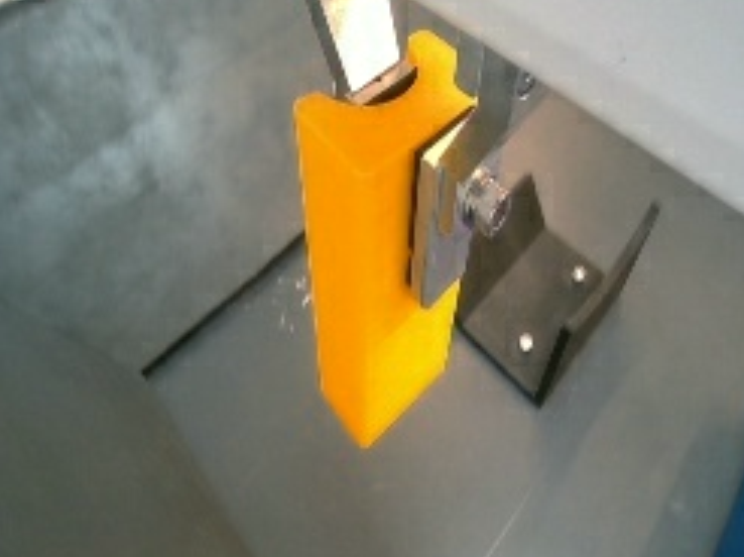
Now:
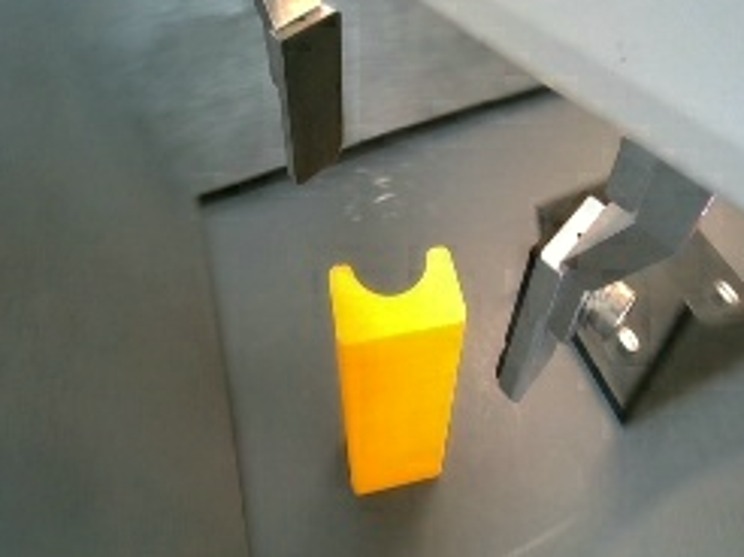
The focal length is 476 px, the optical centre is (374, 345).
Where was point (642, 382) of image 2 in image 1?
[546, 378]
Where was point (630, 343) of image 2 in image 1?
[527, 345]
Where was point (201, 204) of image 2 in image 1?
[145, 377]
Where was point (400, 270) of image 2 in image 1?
hidden
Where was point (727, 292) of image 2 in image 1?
[582, 274]
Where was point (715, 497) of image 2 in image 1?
[607, 431]
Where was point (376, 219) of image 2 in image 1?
[308, 322]
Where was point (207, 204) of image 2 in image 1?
[150, 375]
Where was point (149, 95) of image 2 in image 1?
[73, 301]
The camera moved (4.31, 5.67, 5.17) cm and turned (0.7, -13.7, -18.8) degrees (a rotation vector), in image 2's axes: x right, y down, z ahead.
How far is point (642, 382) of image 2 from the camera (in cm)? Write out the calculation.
In image 1: (546, 378)
Lens distortion: small, but non-square pixels can throw off triangulation
Estimated depth: about 24.2 cm
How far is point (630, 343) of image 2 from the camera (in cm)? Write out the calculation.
In image 1: (527, 345)
Lens distortion: small
Corrected for the turn = (527, 345) rotated by (-0.7, 13.7, 18.8) degrees = (653, 426)
Parallax in y = 426 - 343 = 83 px
Pixels from centre = 426 - 345 = 81 px
Depth = (focal length * move down - pixels from centre * move ahead) / parallax = (476 * 5.67 - 81 * 5.17) / 83 = (2698.92 - 418.77) / 83 = 2280.15 / 83 = 27.5 cm
